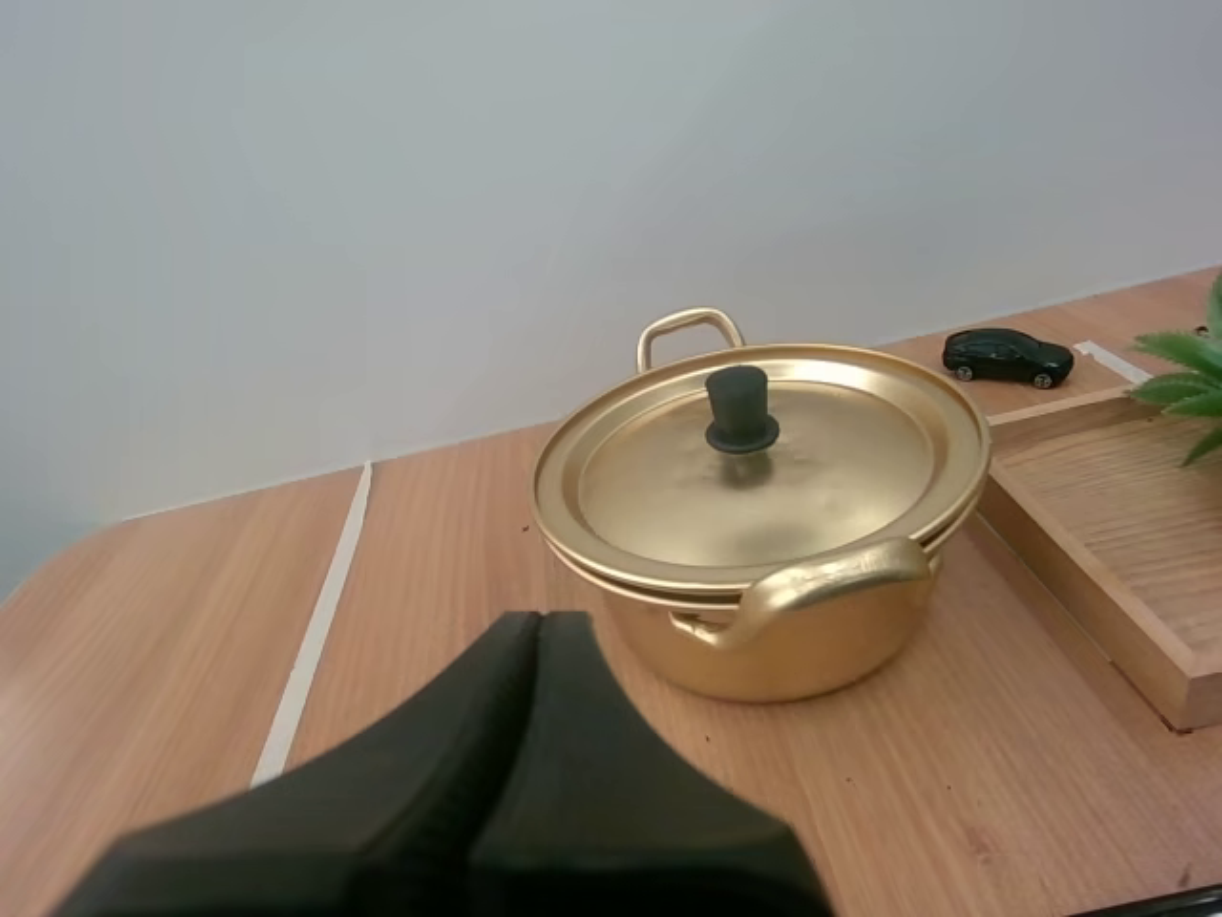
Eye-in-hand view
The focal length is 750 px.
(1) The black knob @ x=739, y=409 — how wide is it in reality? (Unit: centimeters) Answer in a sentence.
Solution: For the black knob @ x=739, y=409, the width is 2.1 centimeters.
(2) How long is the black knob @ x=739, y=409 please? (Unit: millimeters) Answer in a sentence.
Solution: The true length of the black knob @ x=739, y=409, not its pixel size, is 33 millimeters.
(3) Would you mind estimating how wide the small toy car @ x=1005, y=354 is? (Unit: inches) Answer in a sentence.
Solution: From the image, the width of the small toy car @ x=1005, y=354 is estimated at 1.2 inches.
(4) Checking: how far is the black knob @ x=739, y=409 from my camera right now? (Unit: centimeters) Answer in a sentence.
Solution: The range from the camera to the black knob @ x=739, y=409 is 27.0 centimeters.
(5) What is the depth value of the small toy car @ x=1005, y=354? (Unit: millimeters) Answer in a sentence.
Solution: The distance from the camera to the small toy car @ x=1005, y=354 is 419 millimeters.
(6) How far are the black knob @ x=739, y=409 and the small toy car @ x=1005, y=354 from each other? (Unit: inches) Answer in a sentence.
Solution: The direct distance between the black knob @ x=739, y=409 and the small toy car @ x=1005, y=354 works out to 9.1 inches.
